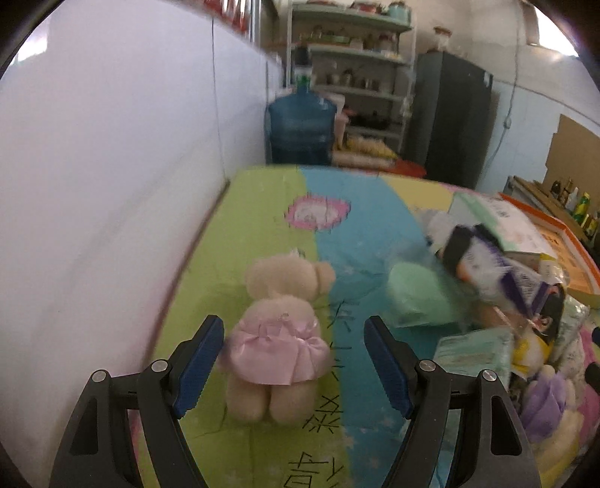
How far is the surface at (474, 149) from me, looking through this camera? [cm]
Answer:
147.8 cm
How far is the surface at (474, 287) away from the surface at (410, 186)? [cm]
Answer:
26.2 cm
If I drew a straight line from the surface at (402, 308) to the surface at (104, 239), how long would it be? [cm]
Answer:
19.0 cm
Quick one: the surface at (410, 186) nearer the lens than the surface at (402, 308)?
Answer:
nope
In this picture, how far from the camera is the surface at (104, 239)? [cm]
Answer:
10.6 cm
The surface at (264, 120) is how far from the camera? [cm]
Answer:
71.4 cm
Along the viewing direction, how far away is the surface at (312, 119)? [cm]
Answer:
75.9 cm
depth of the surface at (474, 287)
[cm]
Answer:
10.9 cm
